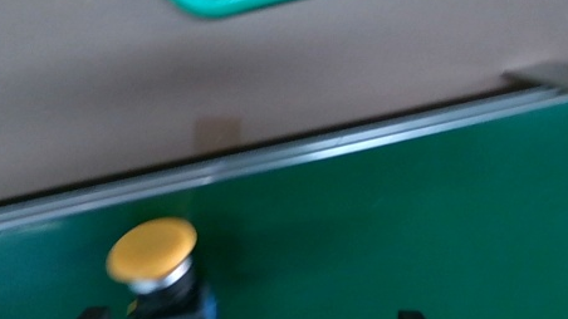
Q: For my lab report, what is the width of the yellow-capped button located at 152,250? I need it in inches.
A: 1.8 inches
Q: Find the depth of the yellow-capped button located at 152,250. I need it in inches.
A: About 9.1 inches from the camera.
